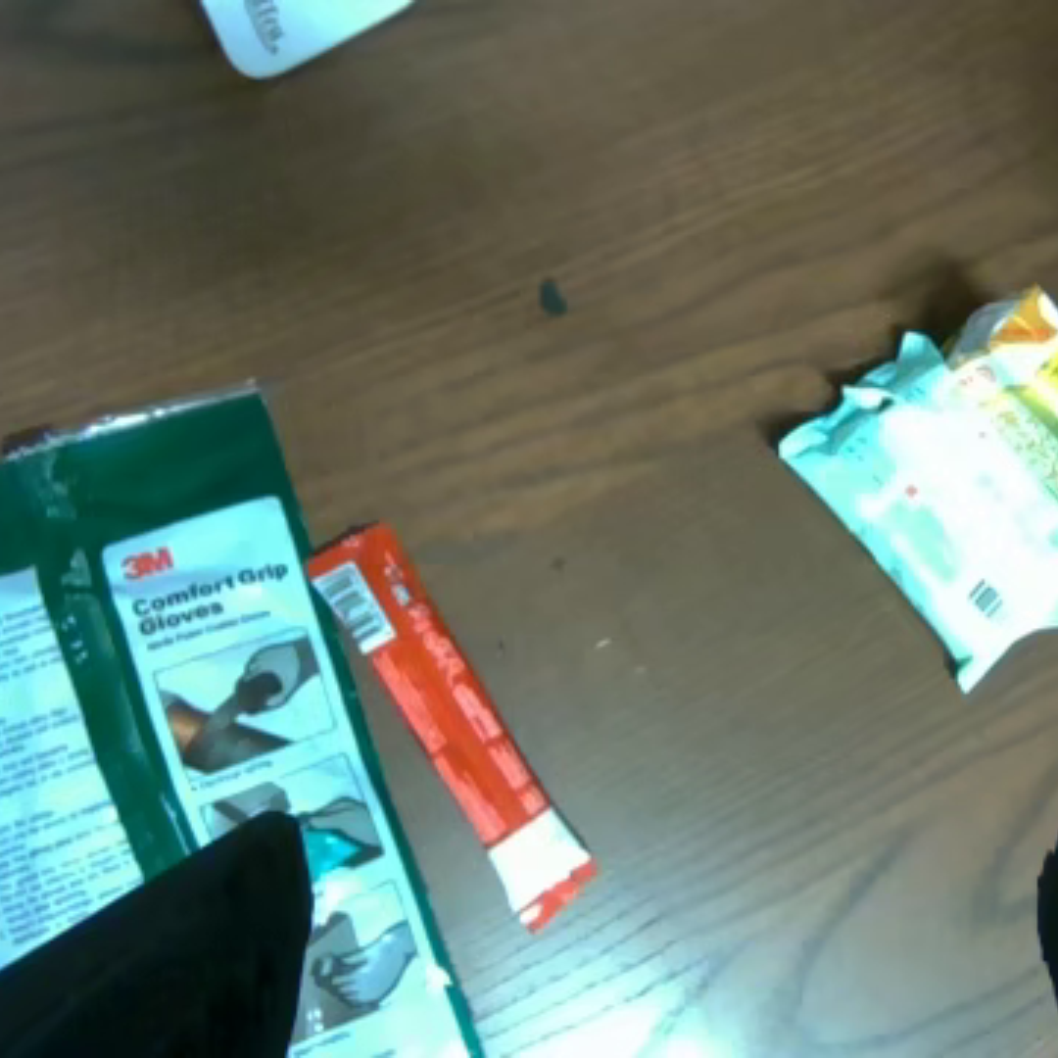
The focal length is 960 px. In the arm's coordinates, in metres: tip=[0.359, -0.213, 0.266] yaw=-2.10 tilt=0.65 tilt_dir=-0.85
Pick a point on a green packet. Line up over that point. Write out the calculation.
Green packet: at (116, 671)
Spot straight below the gripper: (492, 728)
Offset right in the image ≈ -0.127 m
Offset up in the image ≈ 0.019 m
Image right, in the arm's axes = (cos(yaw), sin(yaw)) = (cos(-2.10), sin(-2.10)) = (-0.505, -0.863)
Image up, in the arm's axes = (-sin(yaw), cos(yaw)) = (0.863, -0.505)
Move = offset right · image right + offset up · image up = -0.127 · (-0.505, -0.863) + 0.019 · (0.863, -0.505) = (0.081, 0.100) m
New position = tip + move = (0.359, -0.213) + (0.081, 0.100) = (0.440, -0.113) m
Distance to move = √(0.081² + 0.100²) = 0.129 m
Already lined up (within 0.02 m)? 0.129 ≥ 0.02, so no
